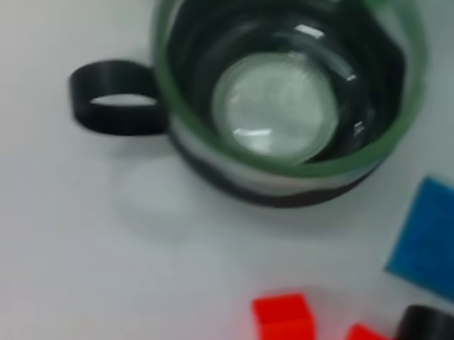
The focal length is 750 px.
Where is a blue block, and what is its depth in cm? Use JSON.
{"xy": [453, 242], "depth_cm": 22.9}
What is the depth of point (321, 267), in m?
0.227
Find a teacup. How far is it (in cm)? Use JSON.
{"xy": [287, 62], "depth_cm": 24.6}
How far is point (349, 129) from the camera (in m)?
0.235
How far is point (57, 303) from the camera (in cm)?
21.2
